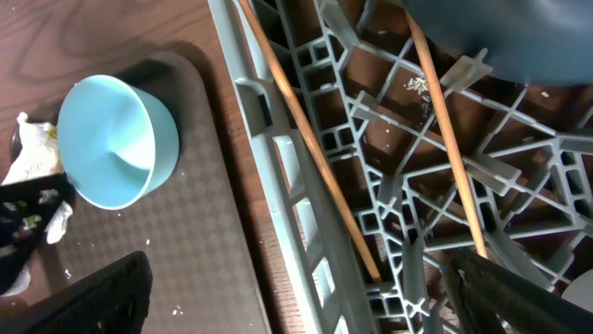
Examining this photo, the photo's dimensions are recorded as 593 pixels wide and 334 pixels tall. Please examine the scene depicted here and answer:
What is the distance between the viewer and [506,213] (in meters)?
0.197

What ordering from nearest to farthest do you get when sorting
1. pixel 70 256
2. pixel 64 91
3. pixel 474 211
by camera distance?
pixel 474 211, pixel 64 91, pixel 70 256

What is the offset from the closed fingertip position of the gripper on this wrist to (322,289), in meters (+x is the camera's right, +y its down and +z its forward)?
(0.018, 0.042, 0.092)

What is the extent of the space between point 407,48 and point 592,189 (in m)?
0.142

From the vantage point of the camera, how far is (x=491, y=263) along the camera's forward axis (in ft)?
0.257

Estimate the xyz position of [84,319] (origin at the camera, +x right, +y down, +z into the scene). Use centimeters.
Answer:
(-4.6, 3.4, 6.6)

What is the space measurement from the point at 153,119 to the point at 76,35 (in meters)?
0.175

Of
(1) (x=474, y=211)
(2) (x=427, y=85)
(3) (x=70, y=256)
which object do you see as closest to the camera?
(1) (x=474, y=211)

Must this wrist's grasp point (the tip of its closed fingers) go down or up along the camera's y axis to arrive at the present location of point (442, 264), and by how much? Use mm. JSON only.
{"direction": "down", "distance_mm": 37}

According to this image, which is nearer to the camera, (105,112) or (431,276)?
(431,276)

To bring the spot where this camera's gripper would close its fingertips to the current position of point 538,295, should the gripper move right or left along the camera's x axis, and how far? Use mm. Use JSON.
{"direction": "right", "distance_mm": 52}

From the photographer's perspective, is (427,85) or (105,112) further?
(105,112)

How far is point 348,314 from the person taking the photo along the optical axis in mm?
198

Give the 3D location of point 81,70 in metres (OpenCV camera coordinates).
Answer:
(-0.239, -0.107, 0.334)

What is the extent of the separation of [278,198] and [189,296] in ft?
0.731

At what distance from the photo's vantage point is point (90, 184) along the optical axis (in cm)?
29.4

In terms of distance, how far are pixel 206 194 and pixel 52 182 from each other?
6.25 inches

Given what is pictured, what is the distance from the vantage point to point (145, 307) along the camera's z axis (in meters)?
0.092

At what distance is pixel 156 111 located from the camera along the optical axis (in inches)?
10.56

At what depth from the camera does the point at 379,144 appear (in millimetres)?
233

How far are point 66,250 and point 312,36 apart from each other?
1.300ft

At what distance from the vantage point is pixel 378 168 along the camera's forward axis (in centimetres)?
23.5

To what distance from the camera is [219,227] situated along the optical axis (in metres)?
0.292

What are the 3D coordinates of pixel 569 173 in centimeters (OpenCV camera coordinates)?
(17.0, 0.5, 18.4)

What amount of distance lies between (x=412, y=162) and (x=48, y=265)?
46.9 cm

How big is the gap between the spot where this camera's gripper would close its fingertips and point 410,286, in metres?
0.113
